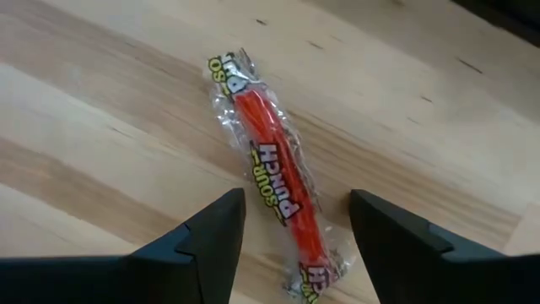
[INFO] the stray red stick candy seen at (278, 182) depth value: 94 mm.
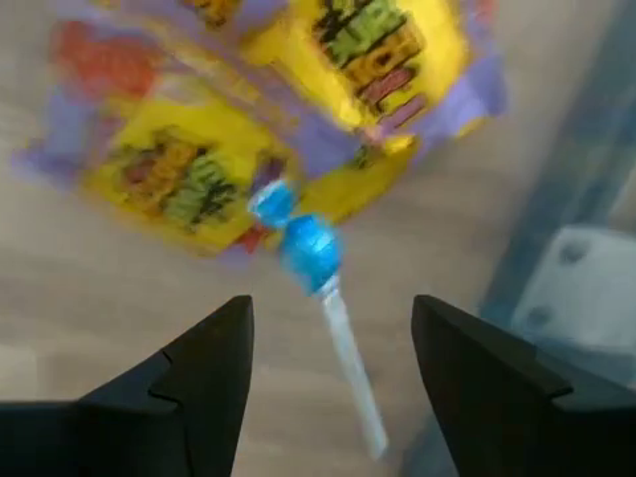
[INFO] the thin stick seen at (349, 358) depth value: 219 mm.
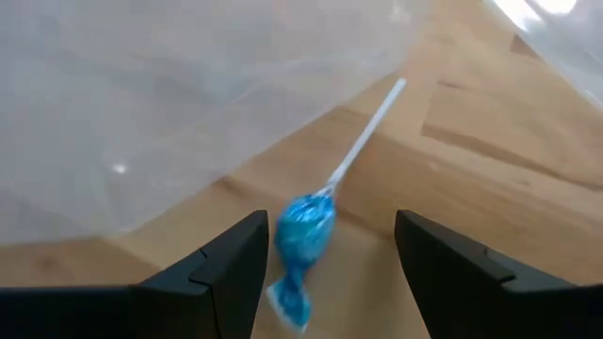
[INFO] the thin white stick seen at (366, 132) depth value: 125 mm.
